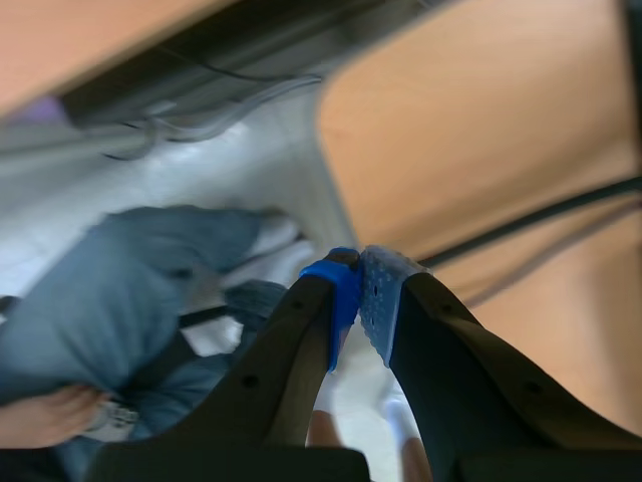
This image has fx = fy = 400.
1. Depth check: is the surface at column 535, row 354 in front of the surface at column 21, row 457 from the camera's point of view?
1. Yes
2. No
1
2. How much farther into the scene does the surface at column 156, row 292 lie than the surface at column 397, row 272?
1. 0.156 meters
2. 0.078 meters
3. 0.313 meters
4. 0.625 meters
4
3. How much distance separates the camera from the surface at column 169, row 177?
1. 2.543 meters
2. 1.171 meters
2
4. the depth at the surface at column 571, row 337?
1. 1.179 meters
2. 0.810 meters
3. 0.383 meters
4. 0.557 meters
3
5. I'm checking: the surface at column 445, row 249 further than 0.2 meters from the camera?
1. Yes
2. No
1
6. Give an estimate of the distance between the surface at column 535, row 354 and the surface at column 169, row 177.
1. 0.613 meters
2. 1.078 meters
2
